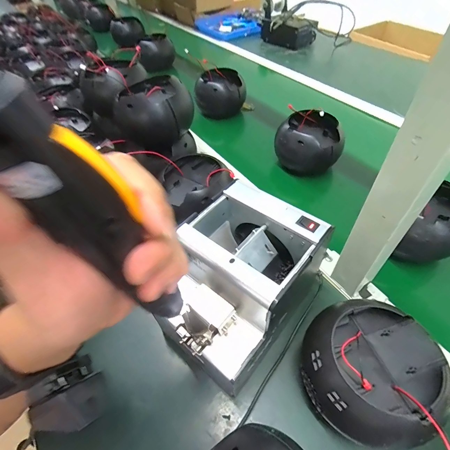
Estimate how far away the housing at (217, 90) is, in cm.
72.6
